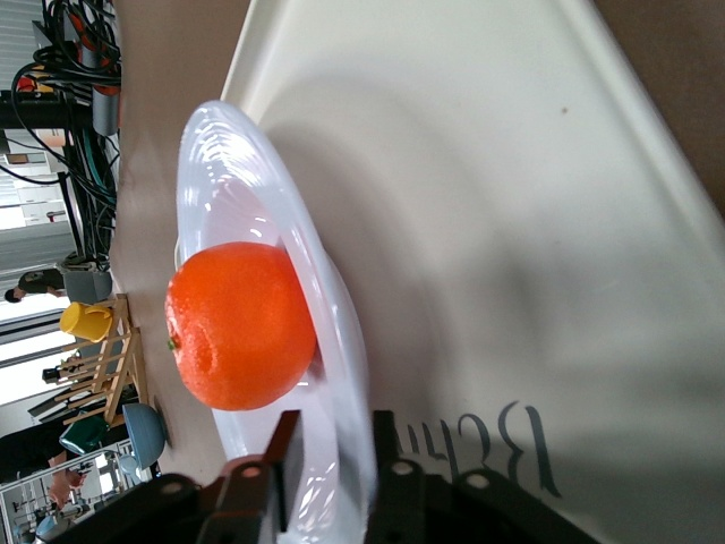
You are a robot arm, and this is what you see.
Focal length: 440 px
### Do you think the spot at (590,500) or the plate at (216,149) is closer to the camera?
Looks like the spot at (590,500).

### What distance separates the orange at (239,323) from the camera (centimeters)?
Roughly 16.4 centimeters from the viewpoint.

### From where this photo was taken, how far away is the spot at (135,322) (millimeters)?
It's 838 millimeters away.

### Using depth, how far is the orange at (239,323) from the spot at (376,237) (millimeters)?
About 60 millimeters apart.

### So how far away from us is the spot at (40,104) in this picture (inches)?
The camera is 27.2 inches from the spot at (40,104).

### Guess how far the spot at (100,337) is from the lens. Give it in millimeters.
It's about 850 millimeters away.

